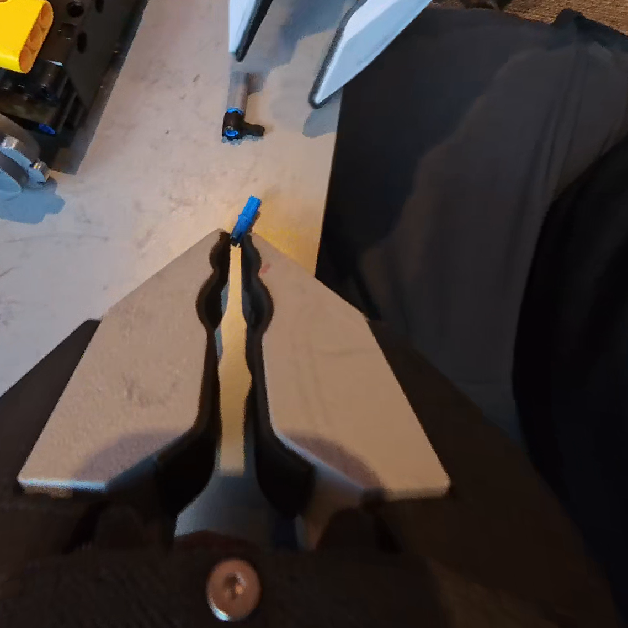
distance camera to the spot at pixel (x=217, y=235) ... 4.8 in
camera depth of the spot at pixel (x=203, y=498) ... 5.4 in
the spot at pixel (x=484, y=111) ↔ the spot at pixel (x=188, y=295) distance ... 10.2 in
the spot at pixel (x=17, y=376) observed depth ... 5.1 in
